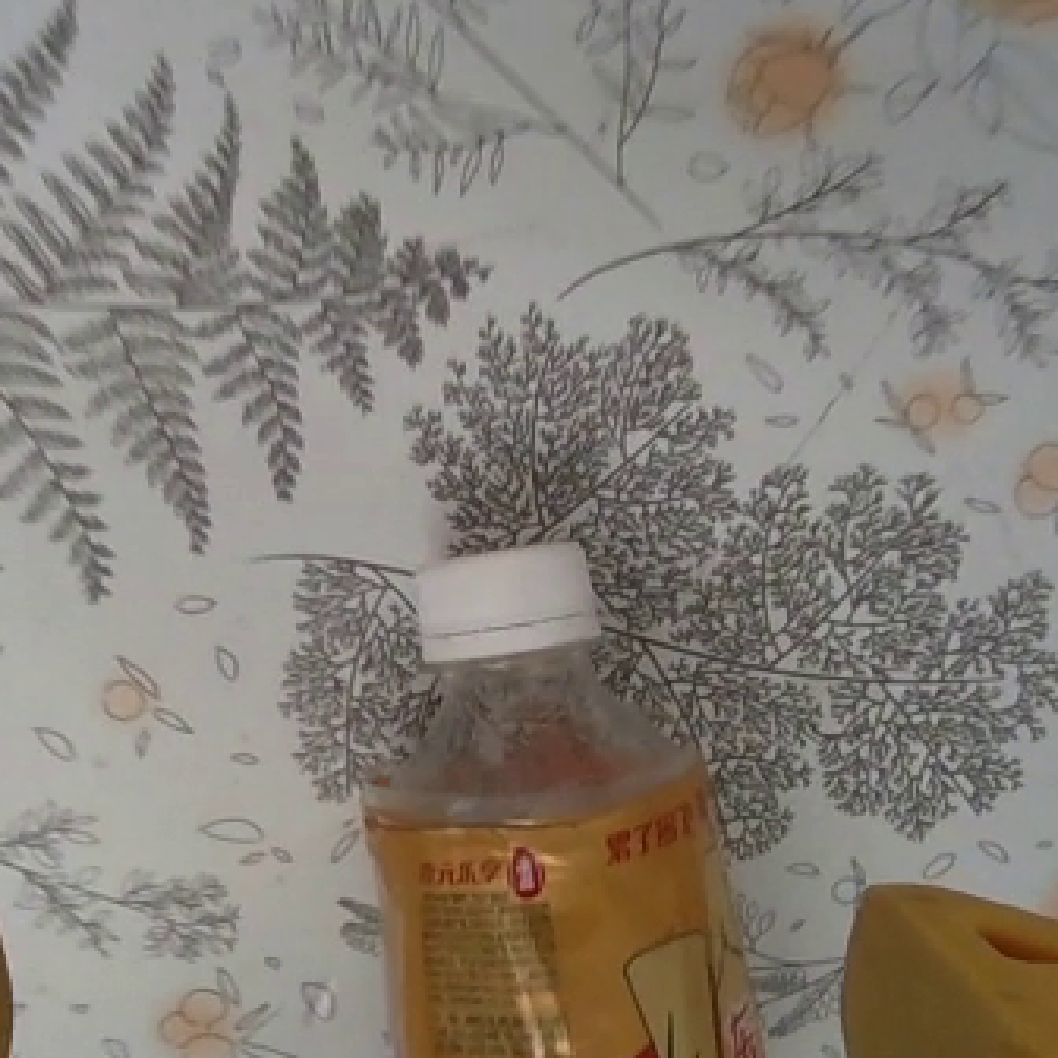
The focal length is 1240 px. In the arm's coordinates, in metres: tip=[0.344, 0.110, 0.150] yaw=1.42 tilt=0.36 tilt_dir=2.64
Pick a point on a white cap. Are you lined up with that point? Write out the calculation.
White cap: pixel (502, 602)
Spot straight below the gripper: (328, 598)
Offset right in the image: about 0.026 m
Offset up in the image: about 0.005 m
Image right, in the arm's axes = (cos(yaw), sin(yaw)) = (cos(1.42), sin(1.42)) = (0.150, 0.989)
Image up, in the arm's axes = (-sin(yaw), cos(yaw)) = (-0.989, 0.150)
Move = offset right * image right + offset up * image up = 0.026 * (0.150, 0.989) + 0.005 * (-0.989, 0.150) = (-0.001, 0.026) m
Goal = tip + move = (0.344, 0.110) + (-0.001, 0.026) = (0.343, 0.136) m
Length of the move = sqrt((-0.001)^2 + 0.026^2) = 0.026 m
Lined up (within 0.02 m)? 0.026 >= 0.02, so no
